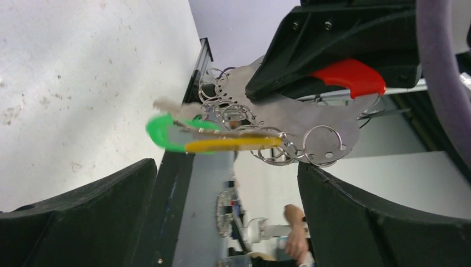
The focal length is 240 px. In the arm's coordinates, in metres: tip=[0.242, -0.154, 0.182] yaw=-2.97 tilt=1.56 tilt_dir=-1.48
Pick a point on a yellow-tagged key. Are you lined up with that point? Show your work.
Yellow-tagged key: at (233, 144)
Spot straight below the gripper: (225, 163)
Offset right in the image ≈ -0.007 m, ignoring height (the point only appears right of the landing spot because of the viewpoint)
Offset up in the image ≈ 0.008 m
Image right, in the arm's axes = (cos(yaw), sin(yaw)) = (cos(-2.97), sin(-2.97)) = (-0.985, -0.171)
Image up, in the arm's axes = (-sin(yaw), cos(yaw)) = (0.171, -0.985)
Move = offset right × image right + offset up × image up = -0.007 × (-0.985, -0.171) + 0.008 × (0.171, -0.985) = (0.008, -0.007) m
New position = tip + move = (0.242, -0.154) + (0.008, -0.007) = (0.250, -0.161) m
Distance to move = √(0.008² + (-0.007)²) = 0.011 m
Lined up (within 0.02 m)? 0.011 < 0.02, so yes
